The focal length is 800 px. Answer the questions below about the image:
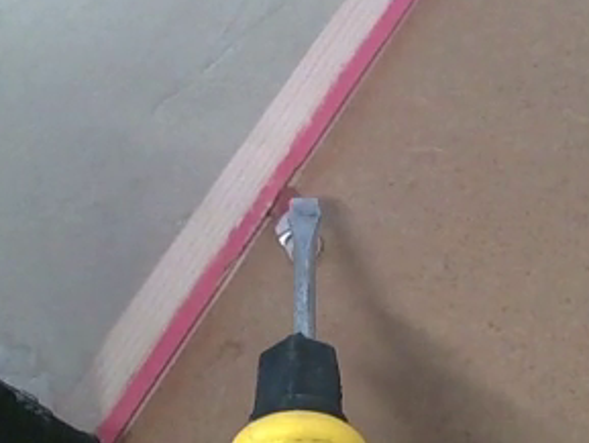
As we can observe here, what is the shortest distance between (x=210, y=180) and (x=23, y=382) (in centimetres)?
7.1

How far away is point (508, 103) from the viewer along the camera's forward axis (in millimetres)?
170

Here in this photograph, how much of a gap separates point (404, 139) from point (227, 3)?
0.106m

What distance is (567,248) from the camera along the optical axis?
14.3 cm

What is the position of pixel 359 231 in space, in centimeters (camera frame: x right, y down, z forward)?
(1.4, 0.2, 16.7)

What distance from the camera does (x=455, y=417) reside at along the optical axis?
0.134m

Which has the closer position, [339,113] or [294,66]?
[339,113]

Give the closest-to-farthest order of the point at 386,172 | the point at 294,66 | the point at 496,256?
the point at 496,256, the point at 386,172, the point at 294,66

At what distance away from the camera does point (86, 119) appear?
25.6 cm

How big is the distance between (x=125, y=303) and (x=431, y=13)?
0.335ft

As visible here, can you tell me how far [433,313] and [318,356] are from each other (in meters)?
0.040

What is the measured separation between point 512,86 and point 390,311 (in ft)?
0.185

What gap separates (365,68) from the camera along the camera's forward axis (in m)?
0.195

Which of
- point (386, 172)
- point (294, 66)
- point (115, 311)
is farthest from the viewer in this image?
point (294, 66)

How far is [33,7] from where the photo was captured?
1.045ft

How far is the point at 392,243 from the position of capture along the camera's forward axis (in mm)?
162

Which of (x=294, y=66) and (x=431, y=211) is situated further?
(x=294, y=66)

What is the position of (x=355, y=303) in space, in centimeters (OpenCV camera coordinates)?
(1.2, 1.6, 15.7)

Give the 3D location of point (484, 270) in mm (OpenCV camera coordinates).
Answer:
(35, 9, 148)

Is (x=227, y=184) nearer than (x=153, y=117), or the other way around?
(x=227, y=184)

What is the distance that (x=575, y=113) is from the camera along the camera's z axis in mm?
161

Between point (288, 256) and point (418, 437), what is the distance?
53mm

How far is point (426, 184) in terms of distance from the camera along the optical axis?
16.6 cm
